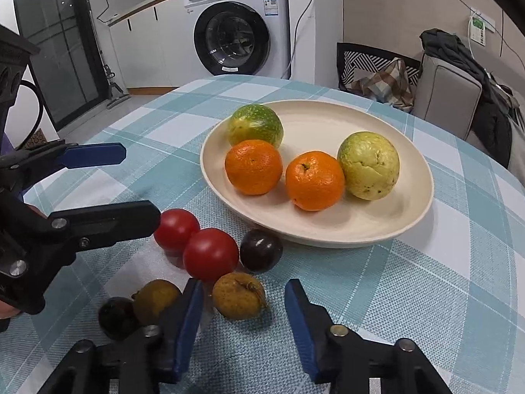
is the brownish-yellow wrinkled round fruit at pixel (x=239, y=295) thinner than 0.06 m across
yes
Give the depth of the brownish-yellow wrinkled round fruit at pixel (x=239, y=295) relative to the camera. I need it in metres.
The depth is 0.109 m.
